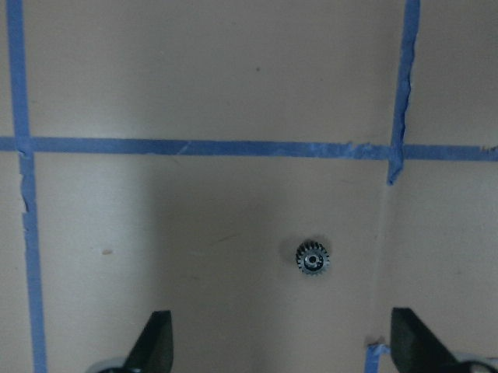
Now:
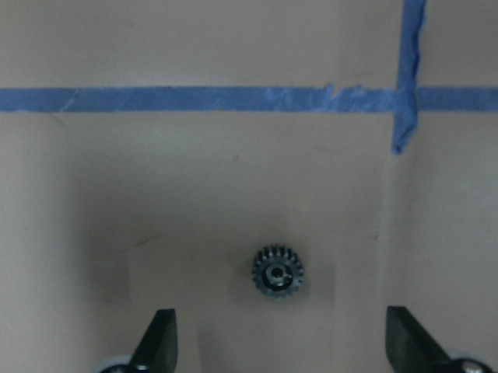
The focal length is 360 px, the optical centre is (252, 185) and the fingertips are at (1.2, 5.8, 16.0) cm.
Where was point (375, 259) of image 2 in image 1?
[374, 252]
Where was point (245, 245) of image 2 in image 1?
[291, 241]
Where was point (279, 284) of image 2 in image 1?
[314, 266]
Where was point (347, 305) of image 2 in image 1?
[355, 281]
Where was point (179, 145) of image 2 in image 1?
[253, 177]
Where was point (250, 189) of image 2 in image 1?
[296, 205]
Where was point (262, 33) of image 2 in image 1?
[311, 109]
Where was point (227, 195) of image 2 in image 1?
[282, 208]
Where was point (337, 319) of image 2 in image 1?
[347, 291]
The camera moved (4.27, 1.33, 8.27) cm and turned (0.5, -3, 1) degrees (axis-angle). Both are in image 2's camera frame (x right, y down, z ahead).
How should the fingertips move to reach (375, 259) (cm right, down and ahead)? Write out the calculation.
In image 1: (374, 252)
Lens distortion: small
With the camera's turn undone = (374, 252) rotated by (-0.5, 3, -1) degrees = (397, 254)
Parallax in x = 397 − 375 = 22 px
Pixels from centre = 397 − 252 = 145 px
Depth = (focal length × move right − pixels from centre × move ahead) ÷ parallax = (360 × 4.27 − 145 × 8.27) ÷ 22 = (1537.2 − 1199.15) ÷ 22 = 338.05 ÷ 22 = 15.4 cm
Right of the camera = (x − centre x) × depth ÷ focal length = (375 − 252) × 15.4 ÷ 360 = 5.3 cm
Down from the camera = (y − centre y) × depth ÷ focal length = (259 − 185) × 15.4 ÷ 360 = 3.2 cm
From the fingertips = (right, down, depth) − fingertips = (5.3, 3.2, 15.4) − (1.2, 5.8, 16.0) = (4.1, -2.6, -0.6) cm
Between the fingers? no
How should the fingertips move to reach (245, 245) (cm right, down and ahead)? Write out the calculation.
In image 1: (291, 241)
Lens distortion: small
With the camera's turn undone = (291, 241) rotated by (-0.5, 3, -1) degrees = (311, 244)
Parallax in x = 311 − 245 = 66 px
Pixels from centre = 311 − 252 = 59 px
Depth = (focal length × move right − pixels from centre × move ahead) ÷ parallax = (360 × 4.27 − 59 × 8.27) ÷ 66 = (1537.2 − 487.93) ÷ 66 = 1049.27 ÷ 66 = 15.9 cm
Right of the camera = (x − centre x) × depth ÷ focal length = (245 − 252) × 15.9 ÷ 360 = -0.3 cm
Down from the camera = (y − centre y) × depth ÷ focal length = (245 − 185) × 15.9 ÷ 360 = 2.6 cm
From the fingertips = (right, down, depth) − fingertips = (-0.3, 2.6, 15.9) − (1.2, 5.8, 16.0) = (-1.5, -3.2, -0.1) cm
Between the fingers? no
